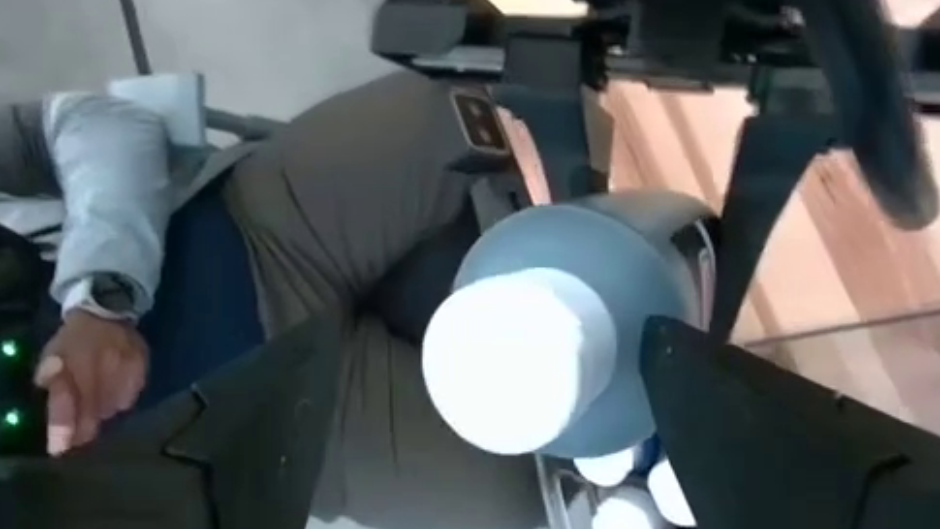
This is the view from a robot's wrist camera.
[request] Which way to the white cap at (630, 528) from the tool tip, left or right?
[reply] Right.
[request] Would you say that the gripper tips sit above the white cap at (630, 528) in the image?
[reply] Yes.
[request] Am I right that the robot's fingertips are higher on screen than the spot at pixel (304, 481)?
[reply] Yes.
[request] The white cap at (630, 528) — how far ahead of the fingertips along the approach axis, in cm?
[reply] 11.5 centimetres.
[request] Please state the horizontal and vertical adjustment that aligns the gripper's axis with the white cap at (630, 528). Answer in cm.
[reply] 7.5 centimetres right, 16.1 centimetres down.
